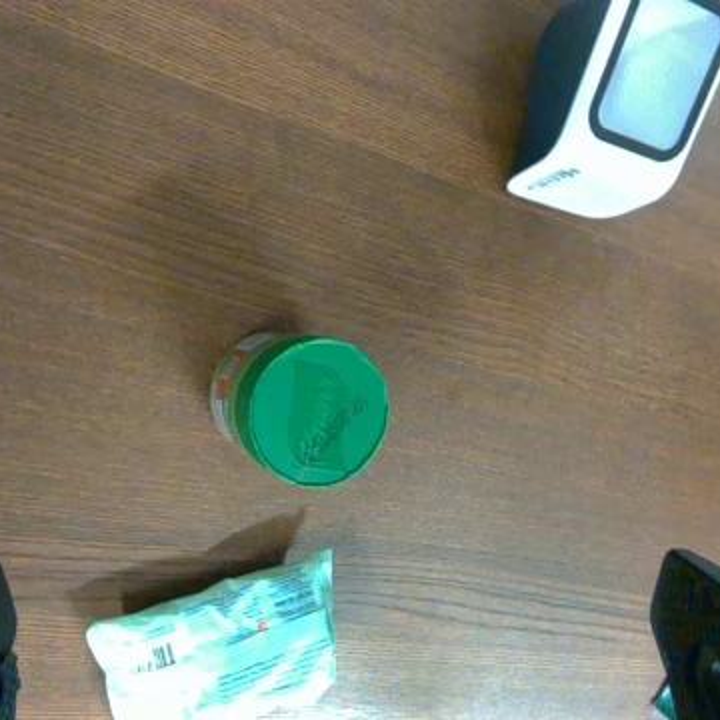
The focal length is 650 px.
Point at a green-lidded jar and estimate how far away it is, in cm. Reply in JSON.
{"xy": [299, 383], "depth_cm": 27.6}
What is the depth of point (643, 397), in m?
0.47
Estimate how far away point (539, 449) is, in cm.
43.3
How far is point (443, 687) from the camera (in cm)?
41.6
